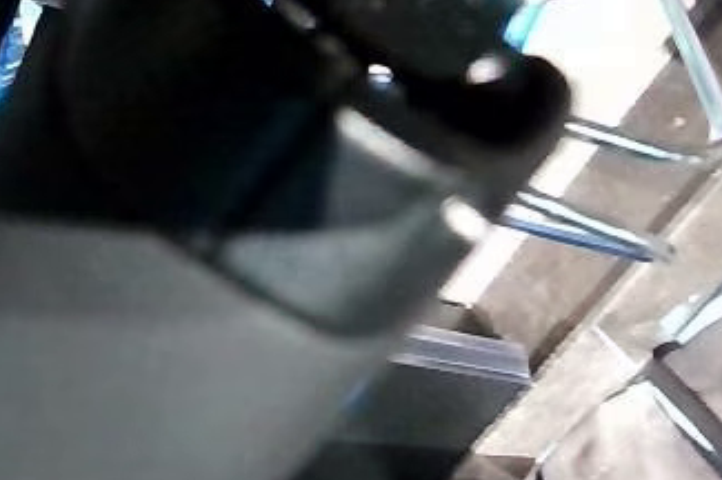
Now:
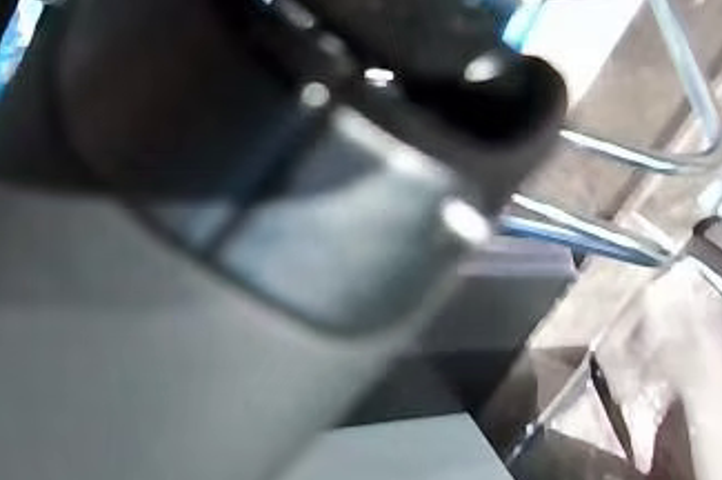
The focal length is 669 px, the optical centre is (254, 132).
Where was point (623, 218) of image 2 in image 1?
[582, 331]
